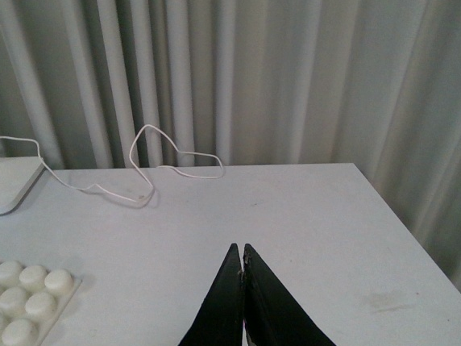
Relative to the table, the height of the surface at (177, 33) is 22.9 centimetres.
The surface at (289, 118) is 8.0 centimetres above the table.
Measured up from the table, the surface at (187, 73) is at 16.6 centimetres.
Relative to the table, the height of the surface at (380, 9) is 25.6 centimetres.
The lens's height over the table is 29.8 centimetres.
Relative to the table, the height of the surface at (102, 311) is 0.0 centimetres.
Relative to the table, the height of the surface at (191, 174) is 0.0 centimetres.
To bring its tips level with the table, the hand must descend 22.6 centimetres.
